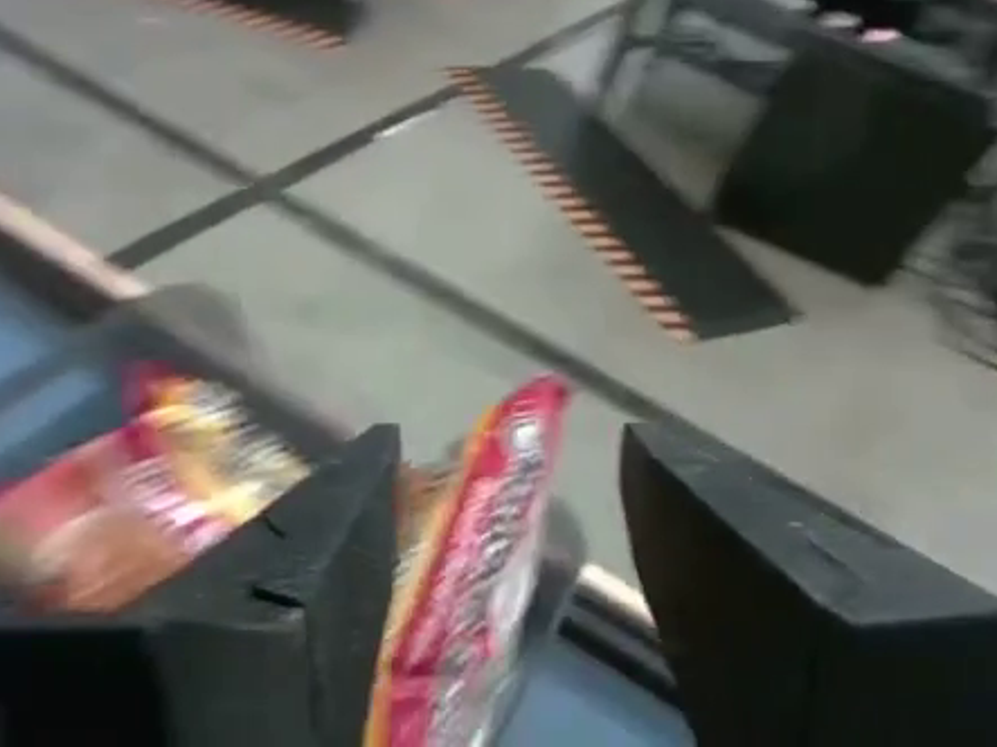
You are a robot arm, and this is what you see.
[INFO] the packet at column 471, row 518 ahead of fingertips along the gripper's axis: 7.1cm.
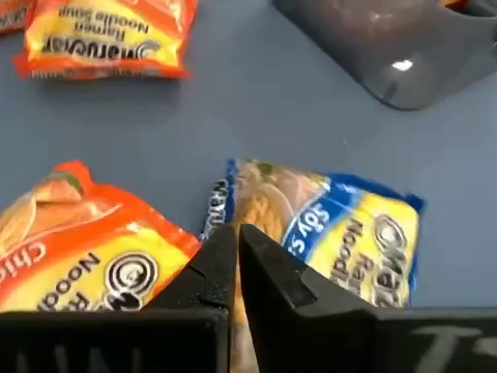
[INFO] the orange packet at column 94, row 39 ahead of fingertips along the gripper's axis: 15.9cm.
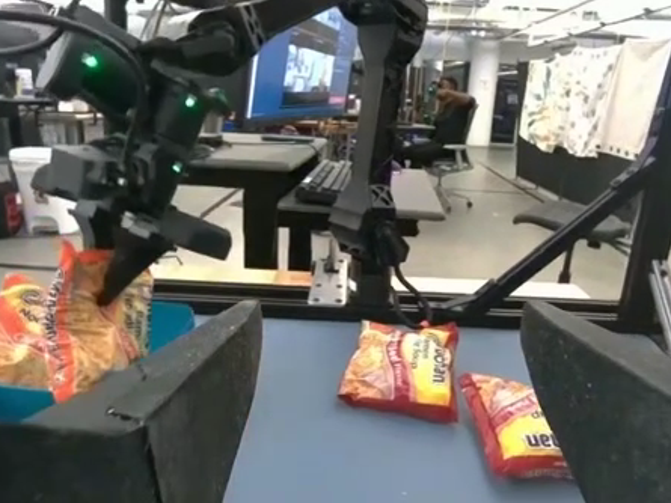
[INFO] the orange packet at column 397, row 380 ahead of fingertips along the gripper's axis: 29.5cm.
